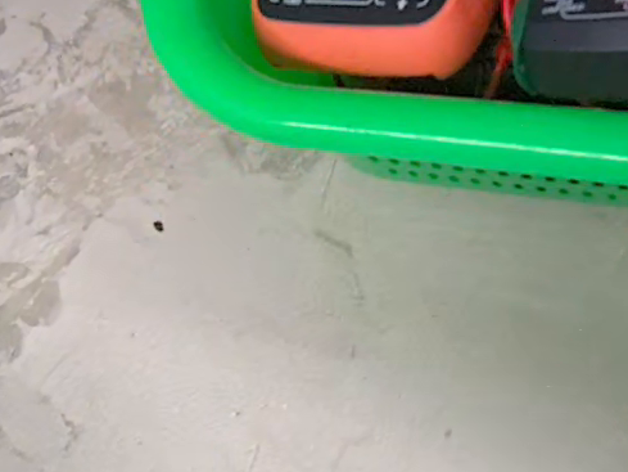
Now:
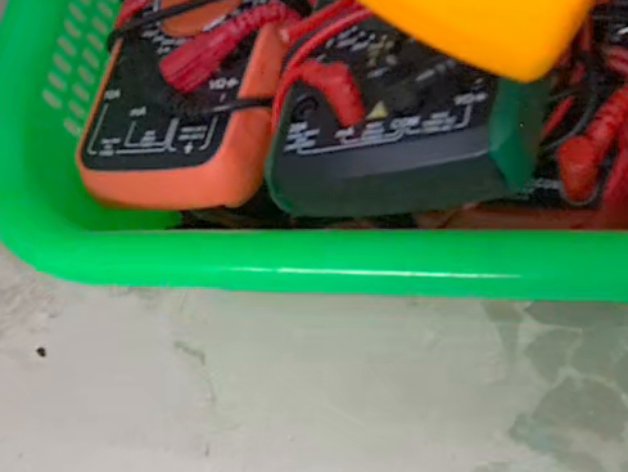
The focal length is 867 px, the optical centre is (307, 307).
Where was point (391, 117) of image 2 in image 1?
out of view
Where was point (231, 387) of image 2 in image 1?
[382, 285]
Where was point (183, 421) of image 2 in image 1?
[324, 316]
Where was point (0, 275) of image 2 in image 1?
[109, 138]
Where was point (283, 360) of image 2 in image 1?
[443, 262]
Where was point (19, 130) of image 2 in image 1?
out of view
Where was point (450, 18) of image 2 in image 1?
out of view
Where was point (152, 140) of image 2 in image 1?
out of view
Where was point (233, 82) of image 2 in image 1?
out of view
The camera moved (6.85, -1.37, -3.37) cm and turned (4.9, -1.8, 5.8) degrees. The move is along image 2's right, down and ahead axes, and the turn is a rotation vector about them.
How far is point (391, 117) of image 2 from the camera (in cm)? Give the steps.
Match in image 1: out of view, so can't triangulate
Estimated depth ≈ 24.5 cm
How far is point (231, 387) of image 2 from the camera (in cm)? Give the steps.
Match in image 1: (382, 285)
Lens distortion: small
Corrected for the turn = (382, 285) rotated by (-4.9, 1.8, -5.8) degrees = (411, 350)
Shift in x = 411 − 231 = 180 px
Pixels from centre = 411 − 307 = 104 px
Depth = (focal length × move right − pixels from centre × move ahead) ÷ shift = (867 × 6.85 − 104 × (-3.37)) ÷ 180 = (5938.95 − (-350.48)) ÷ 180 = 6289.43 ÷ 180 = 34.9 cm
